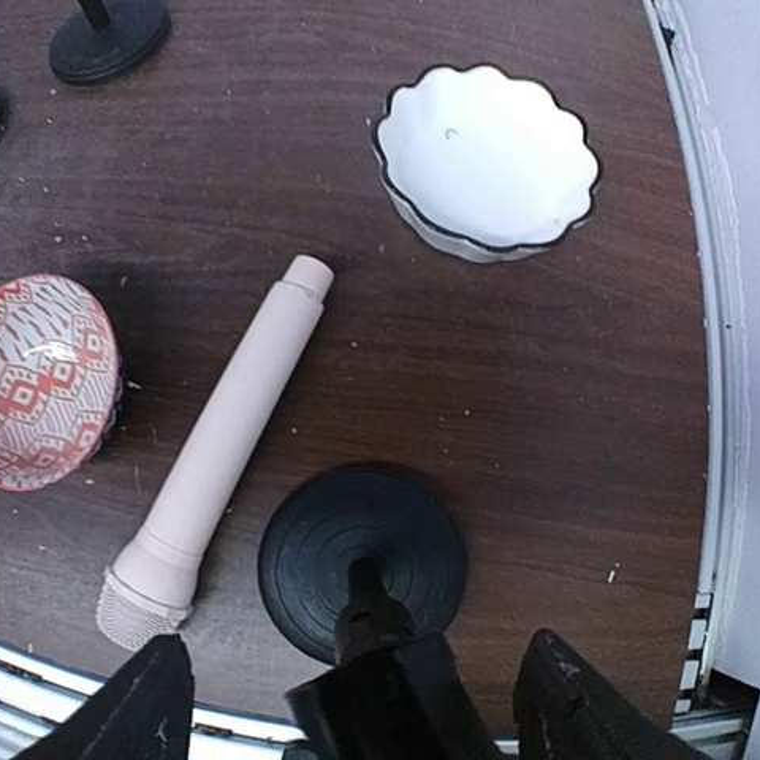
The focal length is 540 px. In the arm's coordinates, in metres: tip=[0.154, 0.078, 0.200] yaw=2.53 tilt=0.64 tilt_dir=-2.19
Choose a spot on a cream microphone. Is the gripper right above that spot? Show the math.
Cream microphone: at (151, 578)
Spot straight below the gripper: (353, 562)
Gap right in the picture ≈ -0.100 m
Gap up in the picture ≈ -0.008 m
Picture right, in the arm's axes = (cos(yaw), sin(yaw)) = (cos(2.53), sin(2.53)) = (-0.819, 0.574)
Picture up, in the arm's axes = (-sin(yaw), cos(yaw)) = (-0.574, -0.819)
Move = gap right * picture right + gap up * picture up = -0.100 * (-0.819, 0.574) + (-0.008) * (-0.574, -0.819) = (0.086, -0.051) m
New position = tip + move = (0.154, 0.078) + (0.086, -0.051) = (0.240, 0.027) m
Distance to move = sqrt(0.086^2 + (-0.051)^2) = 0.100 m
Lined up (within 0.02 m)? 0.100 >= 0.02, so no
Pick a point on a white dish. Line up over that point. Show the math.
White dish: at (488, 165)
Spot straight below the gripper: (353, 562)
Gap right in the picture ≈ 0.096 m
Gap up in the picture ≈ 0.241 m
Picture right, in the arm's axes = (cos(yaw), sin(yaw)) = (cos(2.53), sin(2.53)) = (-0.819, 0.574)
Picture up, in the arm's axes = (-sin(yaw), cos(yaw)) = (-0.574, -0.819)
Move = gap right * picture right + gap up * picture up = 0.096 * (-0.819, 0.574) + 0.241 * (-0.574, -0.819) = (-0.217, -0.142) m
New position = tip + move = (0.154, 0.078) + (-0.217, -0.142) = (-0.063, -0.064) m
Distance to move = sqrt((-0.217)^2 + (-0.142)^2) = 0.259 m
Lined up before the move (within 0.02 m)? 0.259 >= 0.02, so no
